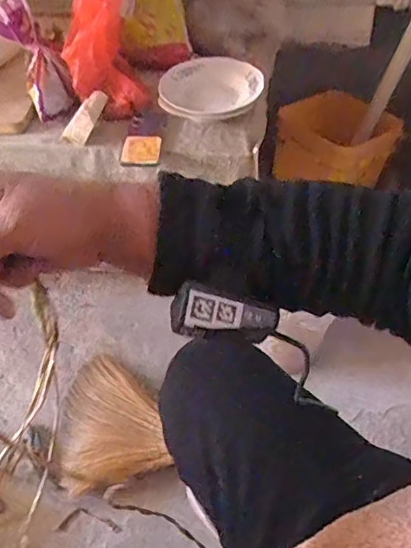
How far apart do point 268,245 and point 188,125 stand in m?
0.794

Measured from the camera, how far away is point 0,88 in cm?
122.4

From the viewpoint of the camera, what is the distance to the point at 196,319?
320 millimetres

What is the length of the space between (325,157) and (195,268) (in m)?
1.037

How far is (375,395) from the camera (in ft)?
3.666

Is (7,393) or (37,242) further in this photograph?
(7,393)

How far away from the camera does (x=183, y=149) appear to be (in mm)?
1015

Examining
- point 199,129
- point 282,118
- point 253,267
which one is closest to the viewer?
point 253,267

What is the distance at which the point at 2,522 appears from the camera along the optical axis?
0.924 meters

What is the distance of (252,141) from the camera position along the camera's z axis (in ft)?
3.648

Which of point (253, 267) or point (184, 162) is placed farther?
point (184, 162)

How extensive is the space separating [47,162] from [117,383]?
522 millimetres

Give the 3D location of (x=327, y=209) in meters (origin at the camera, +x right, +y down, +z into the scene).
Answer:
(0.077, -0.040, 0.330)

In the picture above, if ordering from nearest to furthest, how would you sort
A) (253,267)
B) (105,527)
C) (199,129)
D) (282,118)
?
1. (253,267)
2. (105,527)
3. (199,129)
4. (282,118)

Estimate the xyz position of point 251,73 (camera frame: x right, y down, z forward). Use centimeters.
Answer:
(9.8, -43.2, 113.2)

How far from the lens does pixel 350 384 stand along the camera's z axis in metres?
1.122

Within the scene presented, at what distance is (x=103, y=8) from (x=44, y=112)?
9.88 inches

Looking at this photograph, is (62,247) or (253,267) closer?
(62,247)

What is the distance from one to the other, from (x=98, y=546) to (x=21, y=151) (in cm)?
83.1

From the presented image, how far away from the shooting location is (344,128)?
4.760 feet

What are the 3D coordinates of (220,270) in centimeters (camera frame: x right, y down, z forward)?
(1.1, -0.2, 37.6)

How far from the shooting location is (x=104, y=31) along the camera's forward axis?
1.129 metres

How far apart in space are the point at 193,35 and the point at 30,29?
432mm
